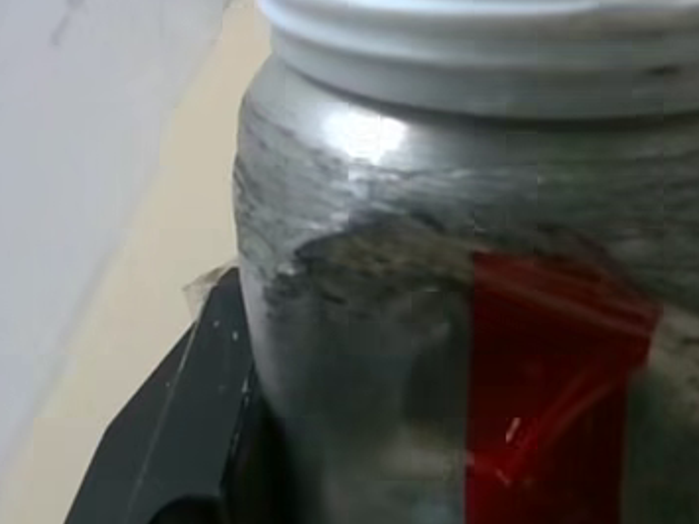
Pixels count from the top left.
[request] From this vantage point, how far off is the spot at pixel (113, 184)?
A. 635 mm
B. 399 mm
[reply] A
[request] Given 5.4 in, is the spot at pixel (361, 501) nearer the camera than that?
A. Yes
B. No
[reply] A
